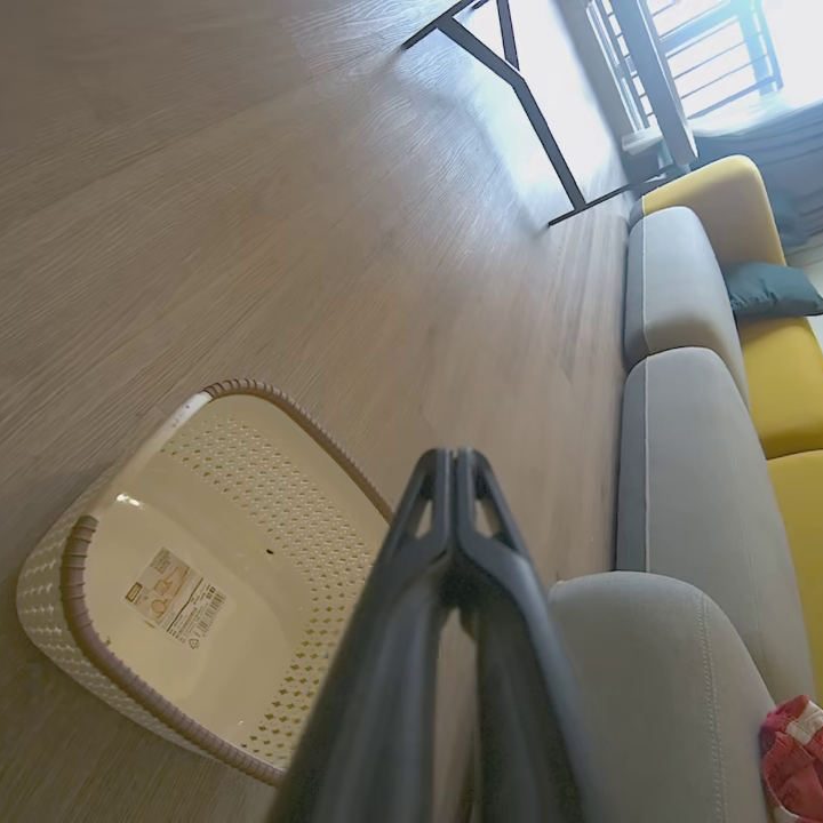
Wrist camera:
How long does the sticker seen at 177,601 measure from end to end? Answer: 77 millimetres
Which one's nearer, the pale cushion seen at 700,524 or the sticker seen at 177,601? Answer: the sticker
